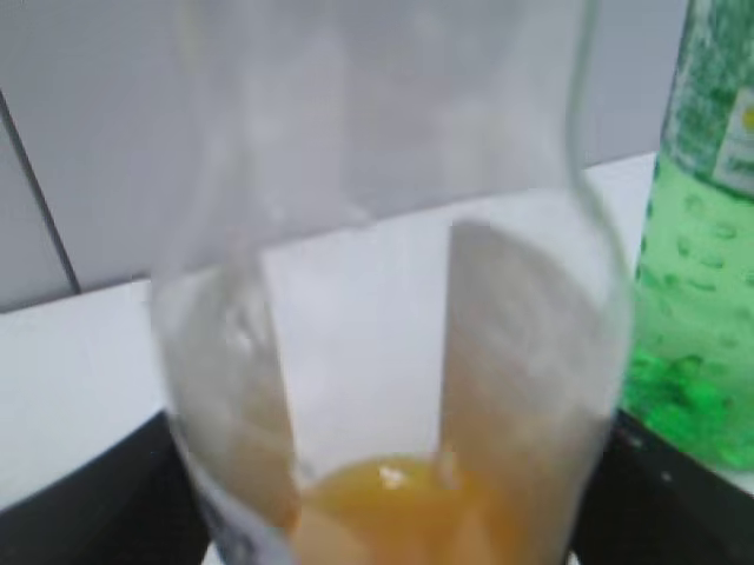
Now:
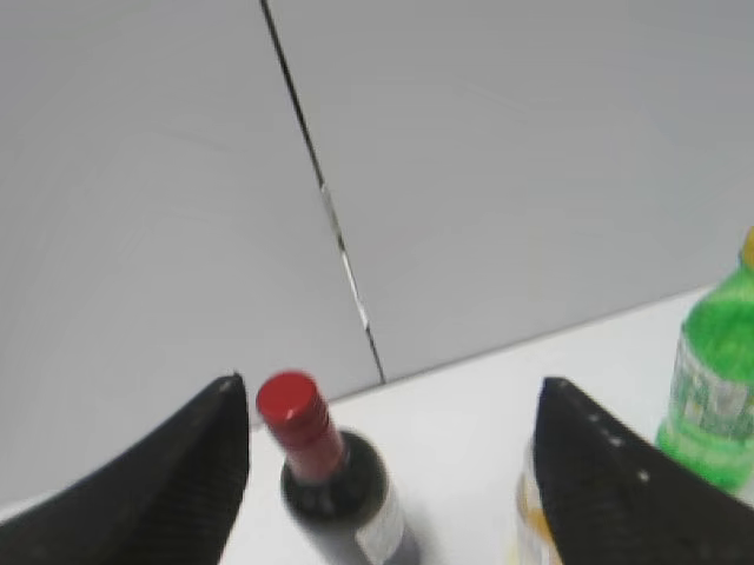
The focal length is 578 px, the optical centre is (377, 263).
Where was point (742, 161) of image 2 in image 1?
out of view
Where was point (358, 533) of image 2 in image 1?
out of view
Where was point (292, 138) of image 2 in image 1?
out of view
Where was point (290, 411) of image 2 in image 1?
out of view
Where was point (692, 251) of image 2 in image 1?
[656, 59]
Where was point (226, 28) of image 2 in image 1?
out of view
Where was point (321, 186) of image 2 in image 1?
out of view
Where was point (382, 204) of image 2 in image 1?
out of view
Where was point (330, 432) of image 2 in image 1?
out of view
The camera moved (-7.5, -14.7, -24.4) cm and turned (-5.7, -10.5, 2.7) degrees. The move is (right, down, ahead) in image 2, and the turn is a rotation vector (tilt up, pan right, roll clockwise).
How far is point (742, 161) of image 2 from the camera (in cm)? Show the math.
Same point in image 1: out of view, so can't triangulate
Depth by eye: about 47.7 cm
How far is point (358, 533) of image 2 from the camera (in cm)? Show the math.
Same point in image 1: out of view, so can't triangulate
Depth by eye: about 31.7 cm
